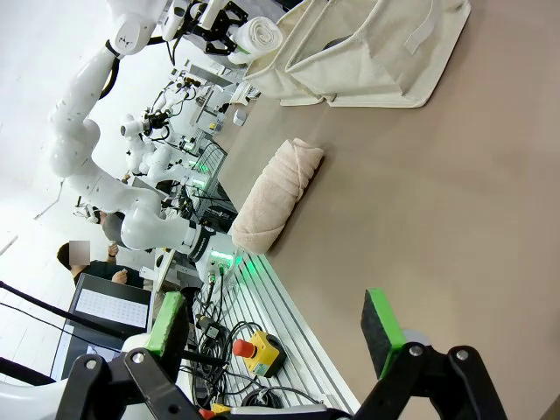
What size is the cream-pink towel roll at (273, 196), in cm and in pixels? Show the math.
Real span ≈ 21.5 cm
Opposite edges: (244, 248), (305, 142)
Span in pixels = √((305 - 244)² + (248 - 142)²) = 122 px
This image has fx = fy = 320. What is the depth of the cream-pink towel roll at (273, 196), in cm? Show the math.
Distance = focal length · real span / span in pixels = 320 · 21.5 / 122 = 56.4 cm
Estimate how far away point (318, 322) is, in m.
0.39
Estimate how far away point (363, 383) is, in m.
0.29
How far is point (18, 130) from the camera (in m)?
3.85
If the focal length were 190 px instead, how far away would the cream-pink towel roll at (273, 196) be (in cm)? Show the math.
Distance = focal length · real span / span in pixels = 190 · 21.5 / 122 = 33.5 cm
